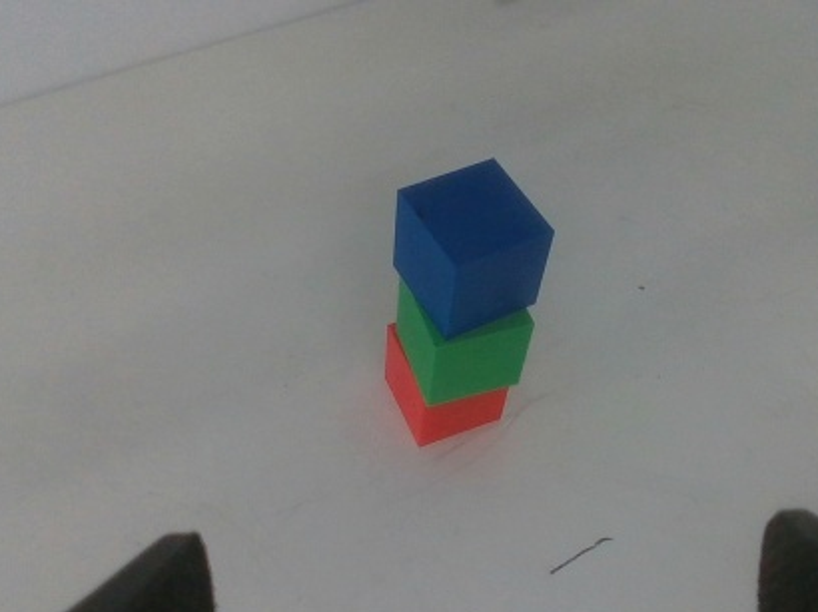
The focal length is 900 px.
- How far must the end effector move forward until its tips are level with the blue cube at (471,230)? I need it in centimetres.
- 27.8 centimetres
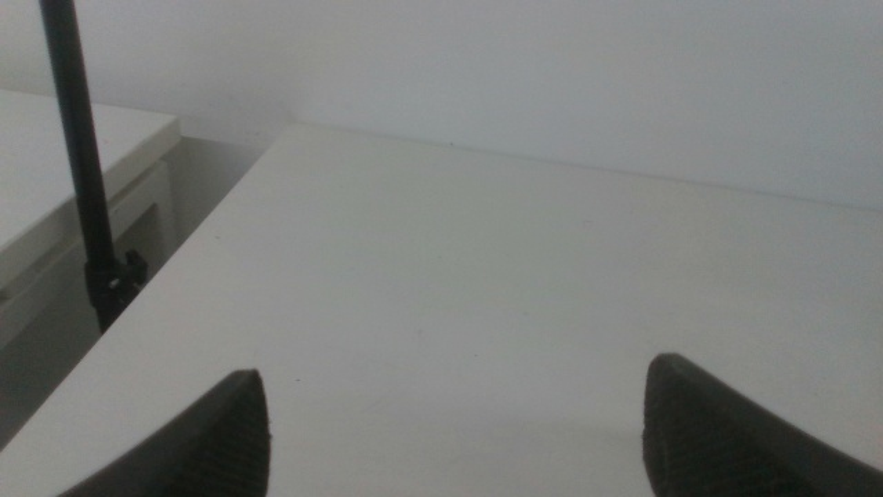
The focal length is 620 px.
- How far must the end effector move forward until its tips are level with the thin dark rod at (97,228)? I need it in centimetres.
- 34.3 centimetres
